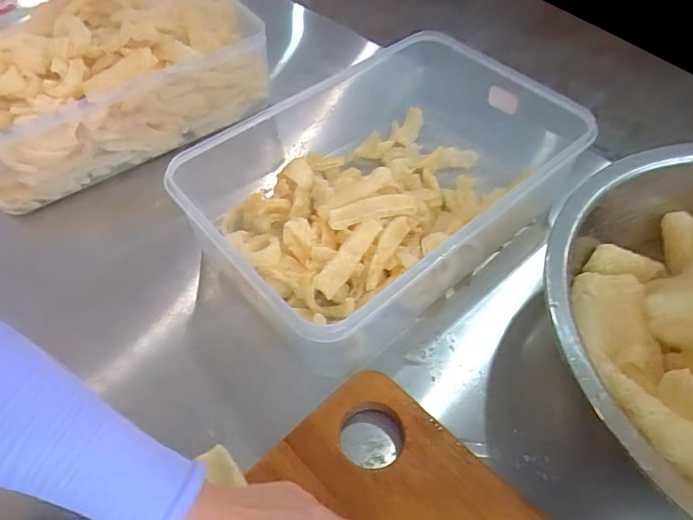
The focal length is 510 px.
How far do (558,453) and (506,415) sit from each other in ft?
0.204

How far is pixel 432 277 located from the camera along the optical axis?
1.530 ft

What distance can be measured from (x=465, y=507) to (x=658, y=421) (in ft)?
0.459

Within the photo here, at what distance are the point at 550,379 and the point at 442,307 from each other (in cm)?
11.5

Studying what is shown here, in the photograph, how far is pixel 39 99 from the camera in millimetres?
529

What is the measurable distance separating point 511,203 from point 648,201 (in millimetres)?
146

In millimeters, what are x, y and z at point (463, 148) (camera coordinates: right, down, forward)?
(135, -128, 585)

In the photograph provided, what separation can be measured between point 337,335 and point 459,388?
0.147 metres

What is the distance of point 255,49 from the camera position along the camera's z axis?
0.586 metres

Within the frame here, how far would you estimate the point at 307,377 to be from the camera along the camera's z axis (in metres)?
0.434

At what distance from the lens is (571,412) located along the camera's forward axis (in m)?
0.464

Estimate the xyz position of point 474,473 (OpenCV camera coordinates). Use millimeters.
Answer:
(94, 157, 372)

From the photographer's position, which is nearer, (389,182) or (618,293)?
(618,293)

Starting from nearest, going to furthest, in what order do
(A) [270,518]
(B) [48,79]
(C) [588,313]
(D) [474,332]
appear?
(A) [270,518], (C) [588,313], (D) [474,332], (B) [48,79]

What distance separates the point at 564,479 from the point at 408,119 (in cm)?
42.0

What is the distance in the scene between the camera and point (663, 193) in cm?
47.2

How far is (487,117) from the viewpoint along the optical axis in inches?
23.03

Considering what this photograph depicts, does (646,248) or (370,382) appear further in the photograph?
(646,248)

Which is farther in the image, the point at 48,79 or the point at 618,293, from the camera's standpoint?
the point at 48,79

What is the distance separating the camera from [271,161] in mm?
562

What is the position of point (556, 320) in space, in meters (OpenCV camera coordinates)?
(0.149, 0.043, 0.359)

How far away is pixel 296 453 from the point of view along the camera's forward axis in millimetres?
387

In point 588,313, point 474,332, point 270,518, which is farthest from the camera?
point 474,332
